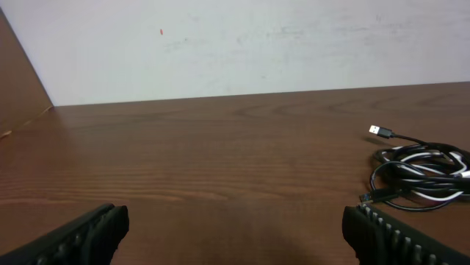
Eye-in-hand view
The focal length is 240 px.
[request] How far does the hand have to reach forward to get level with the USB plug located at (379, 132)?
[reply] Close to 26.3 centimetres.
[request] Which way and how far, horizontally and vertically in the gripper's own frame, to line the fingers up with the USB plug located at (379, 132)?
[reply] The gripper should go 22.3 centimetres right and 9.0 centimetres down.
